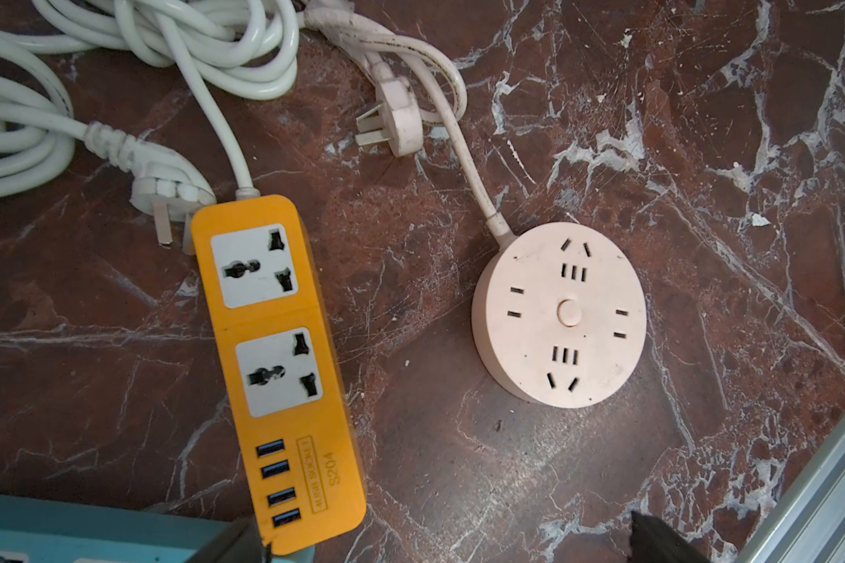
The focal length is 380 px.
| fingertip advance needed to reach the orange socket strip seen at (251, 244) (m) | 0.117 |
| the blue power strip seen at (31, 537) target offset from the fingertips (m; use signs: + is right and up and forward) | (-0.172, -0.056, 0.039) |
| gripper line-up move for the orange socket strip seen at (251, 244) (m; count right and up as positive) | (-0.094, 0.039) |
